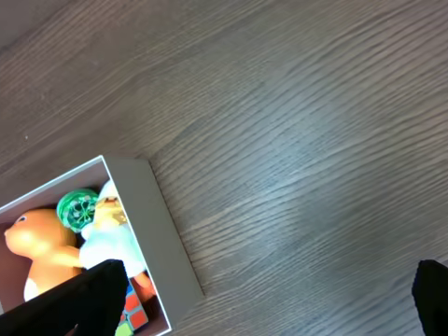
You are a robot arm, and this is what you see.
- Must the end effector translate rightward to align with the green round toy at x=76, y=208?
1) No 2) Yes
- 1
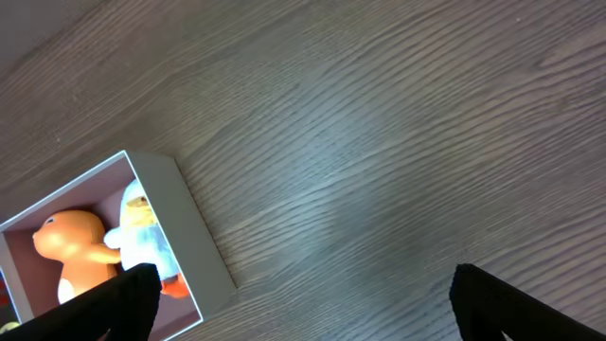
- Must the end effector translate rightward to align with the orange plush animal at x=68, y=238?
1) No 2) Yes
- 1
